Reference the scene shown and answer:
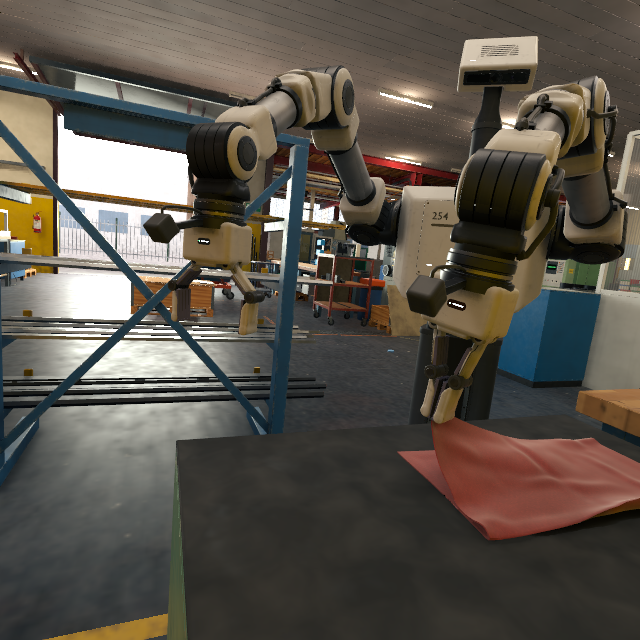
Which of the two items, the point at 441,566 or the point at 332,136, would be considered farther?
the point at 332,136

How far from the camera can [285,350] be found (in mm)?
2083

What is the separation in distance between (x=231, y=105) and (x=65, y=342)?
19.495ft

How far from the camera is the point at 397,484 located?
406 mm

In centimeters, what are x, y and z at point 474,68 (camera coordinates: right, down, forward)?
(32.1, -52.3, 85.2)

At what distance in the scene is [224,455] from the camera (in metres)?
0.429

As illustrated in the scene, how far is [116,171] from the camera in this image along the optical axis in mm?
27440

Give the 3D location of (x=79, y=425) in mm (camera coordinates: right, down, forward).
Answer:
(-1387, 609, 2364)

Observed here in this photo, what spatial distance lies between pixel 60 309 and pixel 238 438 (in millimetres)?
6295

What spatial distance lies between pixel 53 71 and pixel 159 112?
7.692 metres

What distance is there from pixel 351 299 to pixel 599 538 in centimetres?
722.2

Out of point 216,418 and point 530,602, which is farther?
point 216,418

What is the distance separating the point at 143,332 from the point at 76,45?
702.3cm

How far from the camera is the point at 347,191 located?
928 millimetres

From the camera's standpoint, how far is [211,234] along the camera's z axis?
0.492 m

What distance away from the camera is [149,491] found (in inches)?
71.48

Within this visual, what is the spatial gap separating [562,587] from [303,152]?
192.7 cm

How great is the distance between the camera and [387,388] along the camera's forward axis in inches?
142.77

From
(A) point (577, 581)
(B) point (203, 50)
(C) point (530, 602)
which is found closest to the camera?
(C) point (530, 602)

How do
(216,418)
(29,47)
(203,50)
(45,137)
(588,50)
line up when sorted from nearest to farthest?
(216,418), (588,50), (203,50), (29,47), (45,137)

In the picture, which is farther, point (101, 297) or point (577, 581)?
point (101, 297)

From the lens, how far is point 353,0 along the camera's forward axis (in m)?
4.692

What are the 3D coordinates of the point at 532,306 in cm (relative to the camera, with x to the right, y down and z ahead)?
(213.8, -13.6, 412.3)
